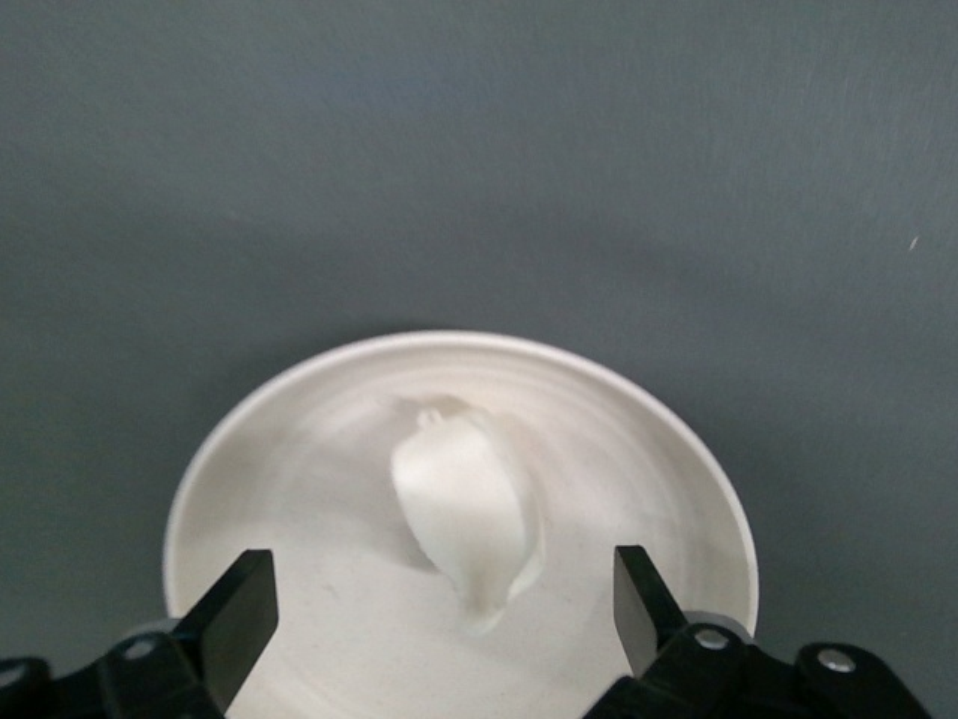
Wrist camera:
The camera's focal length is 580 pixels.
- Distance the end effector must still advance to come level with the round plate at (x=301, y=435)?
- around 3.0 cm
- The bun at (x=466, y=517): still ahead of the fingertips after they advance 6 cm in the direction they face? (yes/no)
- no
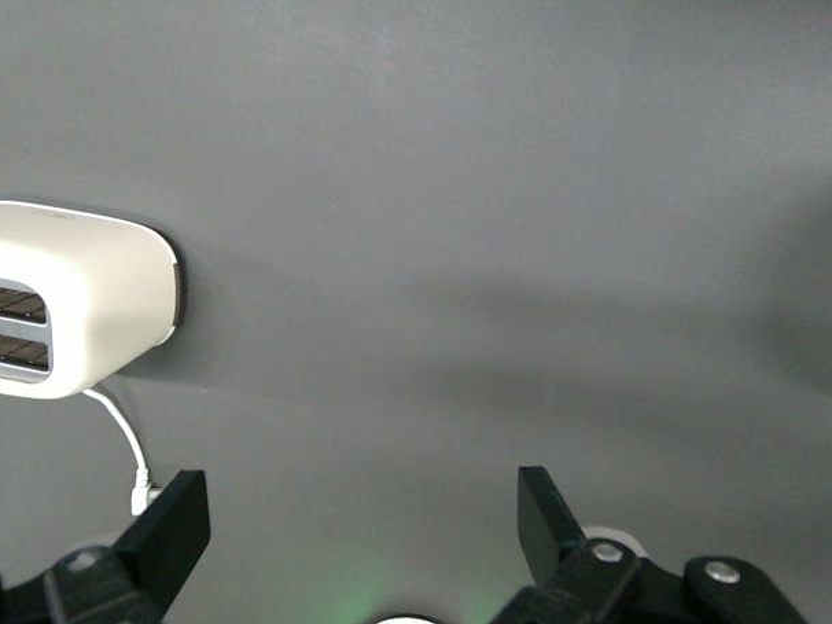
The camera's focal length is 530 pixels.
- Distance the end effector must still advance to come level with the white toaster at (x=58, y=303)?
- around 24.9 cm
